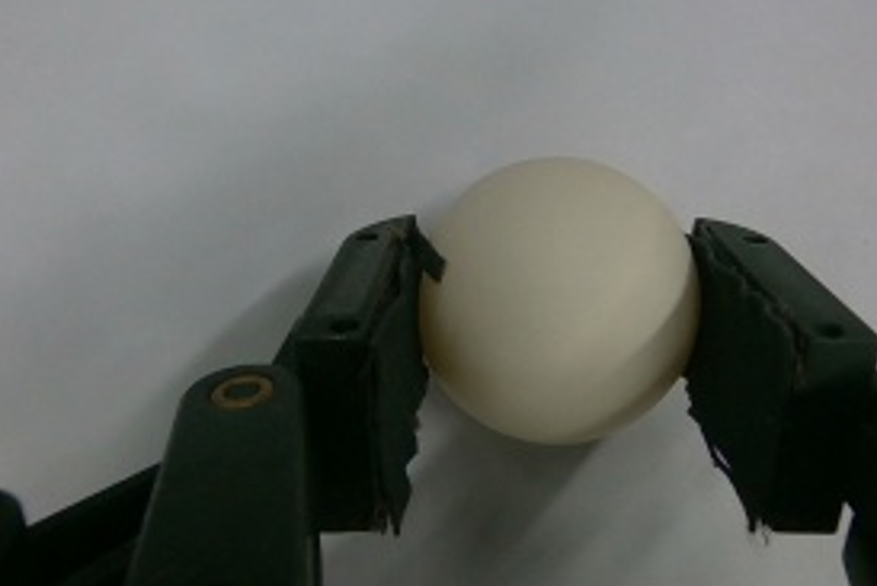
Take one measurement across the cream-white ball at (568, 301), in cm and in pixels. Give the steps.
Physical span ≈ 3.2 cm
Endpoints: (424, 301), (696, 301)
Apparent span = 696 − 424 = 272 px
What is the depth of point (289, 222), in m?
0.125
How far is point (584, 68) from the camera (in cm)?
14.0
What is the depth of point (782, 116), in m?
0.140
